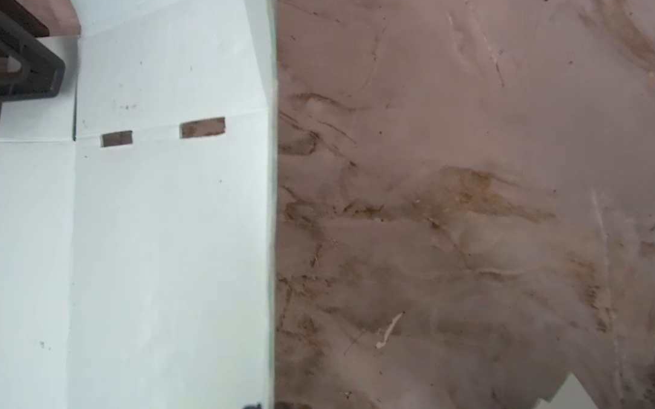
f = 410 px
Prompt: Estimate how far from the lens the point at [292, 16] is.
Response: I'd say 0.211m.

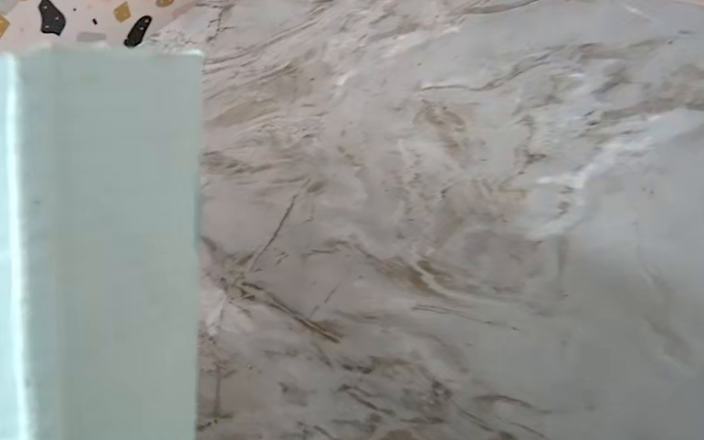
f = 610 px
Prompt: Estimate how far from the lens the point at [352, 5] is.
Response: I'd say 0.639m.

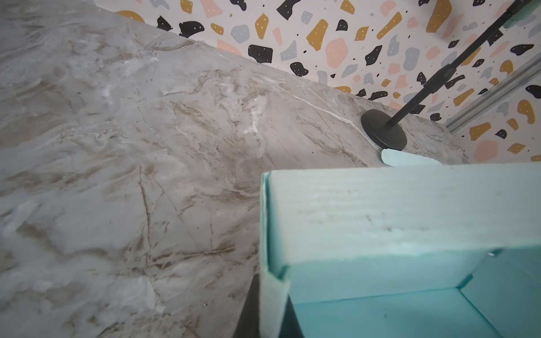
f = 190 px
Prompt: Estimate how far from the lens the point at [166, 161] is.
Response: I'd say 0.232m.

